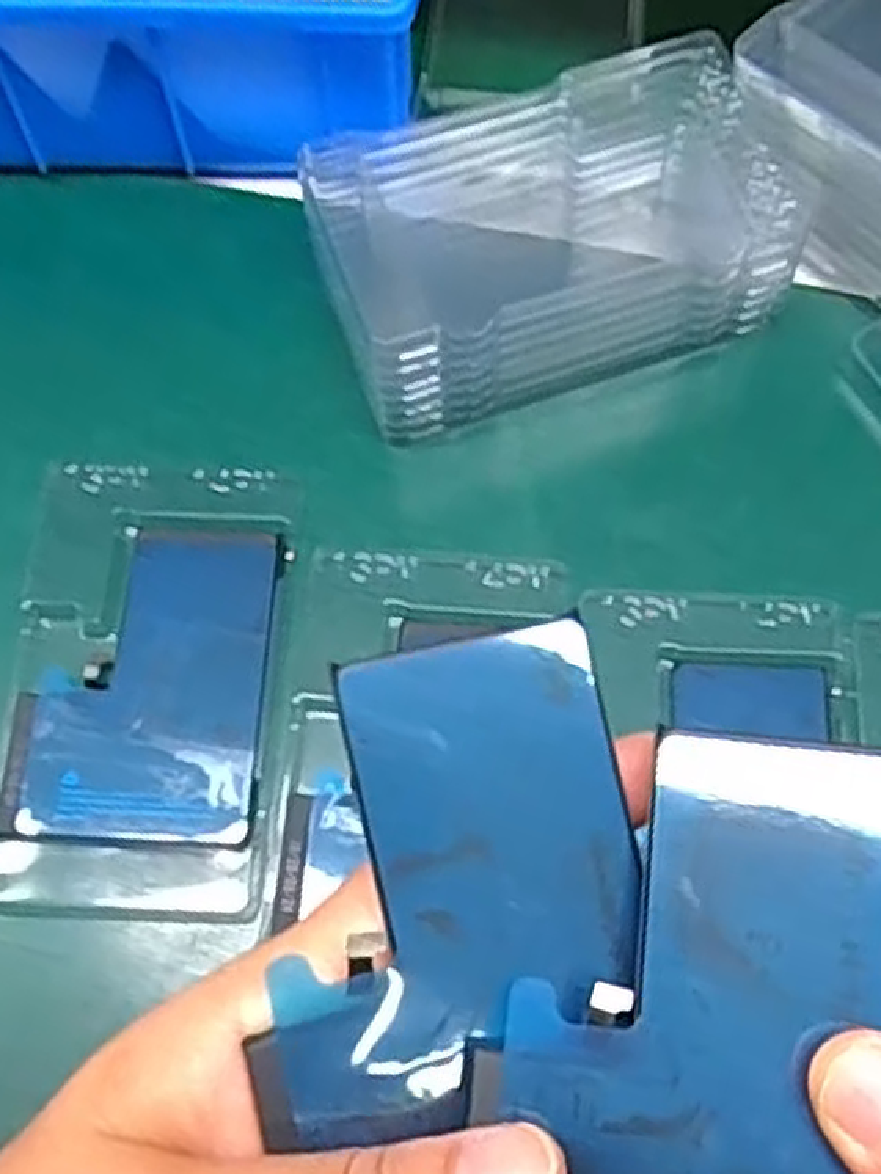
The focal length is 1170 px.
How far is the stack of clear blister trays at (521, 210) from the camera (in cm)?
34.1
